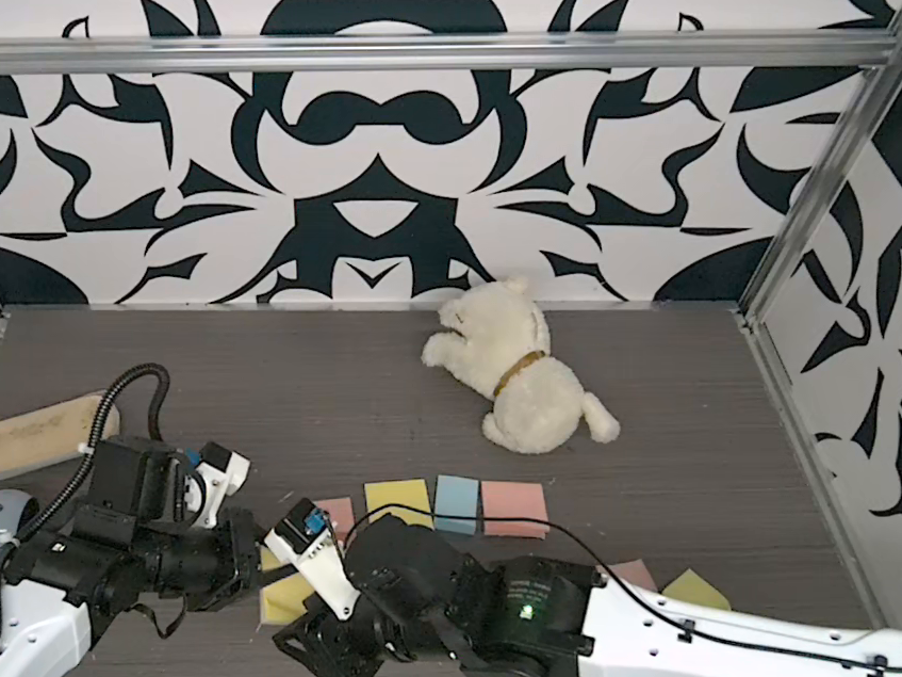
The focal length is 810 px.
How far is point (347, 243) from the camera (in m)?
1.168
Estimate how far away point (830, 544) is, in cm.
99.6
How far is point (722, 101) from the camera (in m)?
1.016
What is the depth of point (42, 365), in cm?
120.1
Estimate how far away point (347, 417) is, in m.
1.098
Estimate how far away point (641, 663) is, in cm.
48.3
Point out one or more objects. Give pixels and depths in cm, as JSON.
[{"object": "white plush dog toy", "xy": [495, 339], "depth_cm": 105.4}]
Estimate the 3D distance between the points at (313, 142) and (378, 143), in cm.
8.5
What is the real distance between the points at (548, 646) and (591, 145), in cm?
75.7
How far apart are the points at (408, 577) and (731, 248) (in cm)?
90.4
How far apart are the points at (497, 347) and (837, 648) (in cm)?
63.3
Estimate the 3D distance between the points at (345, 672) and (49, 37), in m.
0.781
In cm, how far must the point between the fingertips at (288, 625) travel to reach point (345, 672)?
10.8
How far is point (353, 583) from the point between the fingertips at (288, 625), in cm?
20.2
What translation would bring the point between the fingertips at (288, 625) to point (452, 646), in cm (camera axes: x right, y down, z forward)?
12.1, -3.8, -18.0
